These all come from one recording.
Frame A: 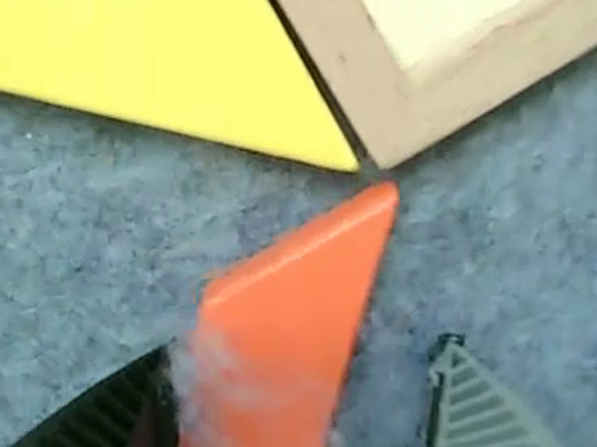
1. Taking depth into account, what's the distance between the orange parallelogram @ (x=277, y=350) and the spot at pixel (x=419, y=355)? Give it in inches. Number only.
1.0
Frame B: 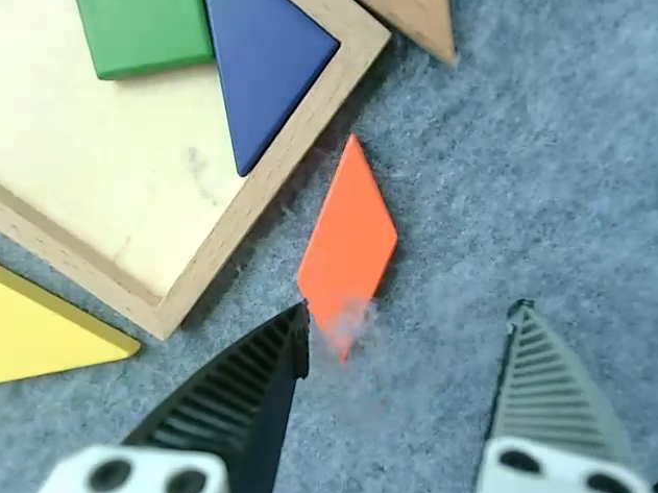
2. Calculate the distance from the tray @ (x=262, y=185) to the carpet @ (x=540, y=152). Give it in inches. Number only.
3.2
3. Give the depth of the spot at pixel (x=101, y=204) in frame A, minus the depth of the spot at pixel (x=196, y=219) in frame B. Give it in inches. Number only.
-1.4
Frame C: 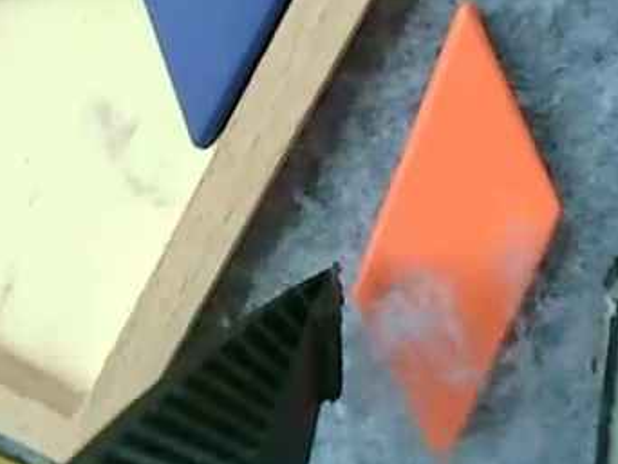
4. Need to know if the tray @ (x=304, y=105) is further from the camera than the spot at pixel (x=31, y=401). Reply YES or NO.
NO
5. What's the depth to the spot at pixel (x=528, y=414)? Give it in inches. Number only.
5.4
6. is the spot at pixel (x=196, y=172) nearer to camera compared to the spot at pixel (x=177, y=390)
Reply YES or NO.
NO
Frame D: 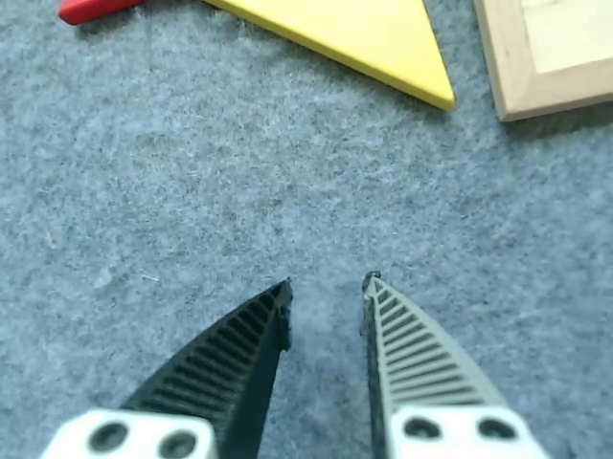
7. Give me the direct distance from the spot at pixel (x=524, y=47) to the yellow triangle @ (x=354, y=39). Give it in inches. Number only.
1.8
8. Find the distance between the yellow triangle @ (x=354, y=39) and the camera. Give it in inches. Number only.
4.9
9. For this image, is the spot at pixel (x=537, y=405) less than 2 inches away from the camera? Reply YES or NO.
NO
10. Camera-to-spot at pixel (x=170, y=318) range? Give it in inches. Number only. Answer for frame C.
5.3
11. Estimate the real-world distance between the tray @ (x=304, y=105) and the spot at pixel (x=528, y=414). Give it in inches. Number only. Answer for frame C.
2.6
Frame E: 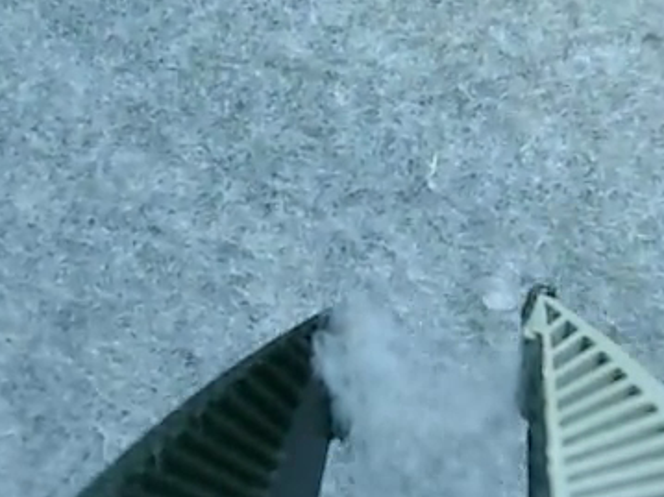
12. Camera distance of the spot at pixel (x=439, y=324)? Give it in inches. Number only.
6.6
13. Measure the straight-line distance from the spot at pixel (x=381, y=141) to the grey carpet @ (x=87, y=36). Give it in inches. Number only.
2.7
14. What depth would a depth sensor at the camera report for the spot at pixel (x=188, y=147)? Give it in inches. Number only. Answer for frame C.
5.0
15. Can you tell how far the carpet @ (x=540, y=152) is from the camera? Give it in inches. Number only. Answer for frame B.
5.4
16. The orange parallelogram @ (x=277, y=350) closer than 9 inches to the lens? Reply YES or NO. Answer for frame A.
YES
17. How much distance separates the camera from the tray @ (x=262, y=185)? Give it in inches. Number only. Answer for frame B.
5.4
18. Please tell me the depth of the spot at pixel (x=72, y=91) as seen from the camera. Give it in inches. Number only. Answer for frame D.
6.0
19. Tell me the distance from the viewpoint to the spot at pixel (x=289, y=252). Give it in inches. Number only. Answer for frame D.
5.3
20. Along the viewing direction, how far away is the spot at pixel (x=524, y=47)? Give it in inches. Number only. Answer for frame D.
4.5
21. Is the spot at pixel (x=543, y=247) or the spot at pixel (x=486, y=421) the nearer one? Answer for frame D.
spot at pixel (x=486, y=421)
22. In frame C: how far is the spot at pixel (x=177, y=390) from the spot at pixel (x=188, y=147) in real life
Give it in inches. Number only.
1.6
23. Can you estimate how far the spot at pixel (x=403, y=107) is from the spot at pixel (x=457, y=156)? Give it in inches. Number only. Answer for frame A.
0.6
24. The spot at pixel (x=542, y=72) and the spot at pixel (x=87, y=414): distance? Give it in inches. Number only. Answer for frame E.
4.6
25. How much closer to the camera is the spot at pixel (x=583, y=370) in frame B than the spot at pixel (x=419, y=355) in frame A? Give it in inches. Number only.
1.2
